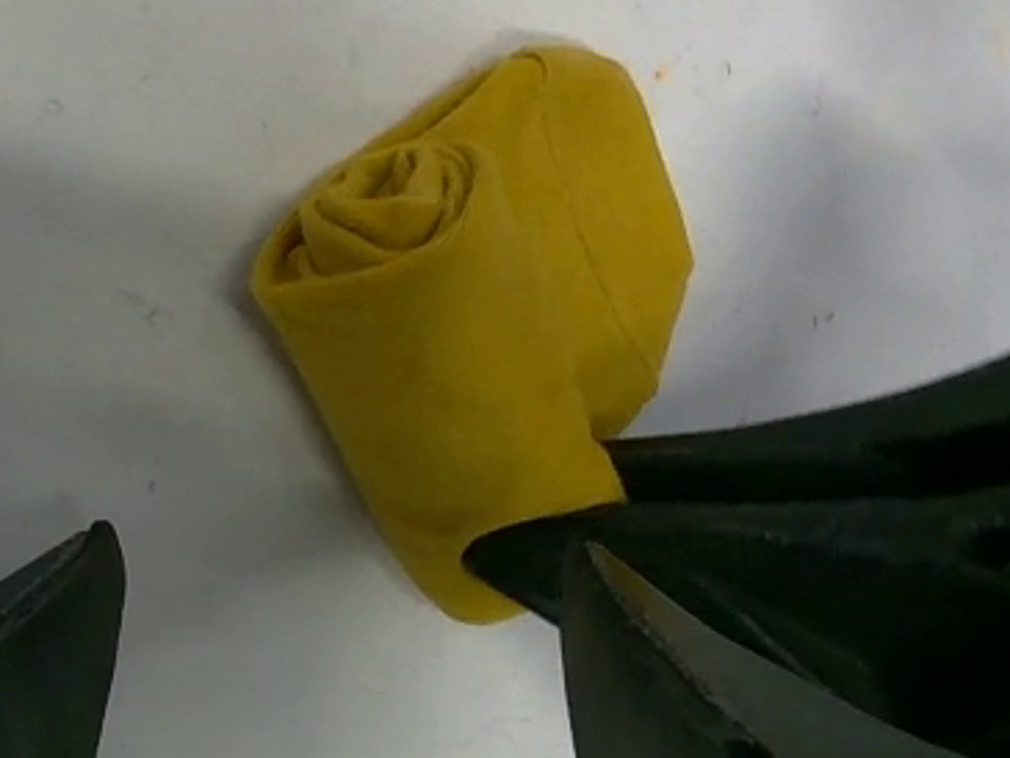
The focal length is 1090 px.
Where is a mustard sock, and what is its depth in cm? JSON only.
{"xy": [471, 294], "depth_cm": 16.1}
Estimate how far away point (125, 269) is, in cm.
16.1
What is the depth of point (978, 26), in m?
0.288
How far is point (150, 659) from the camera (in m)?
0.182
